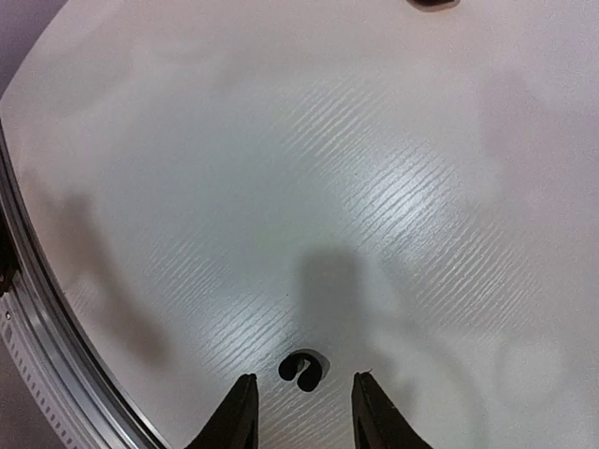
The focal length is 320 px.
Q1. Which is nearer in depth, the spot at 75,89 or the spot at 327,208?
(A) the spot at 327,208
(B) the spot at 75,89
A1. A

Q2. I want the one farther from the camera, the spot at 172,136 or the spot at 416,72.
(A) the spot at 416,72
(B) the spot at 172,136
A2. B

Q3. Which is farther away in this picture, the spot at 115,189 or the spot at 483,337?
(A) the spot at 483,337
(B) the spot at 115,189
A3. B

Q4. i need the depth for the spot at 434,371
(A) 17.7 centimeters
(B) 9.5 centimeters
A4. A

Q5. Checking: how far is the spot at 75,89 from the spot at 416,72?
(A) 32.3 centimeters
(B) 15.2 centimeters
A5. A

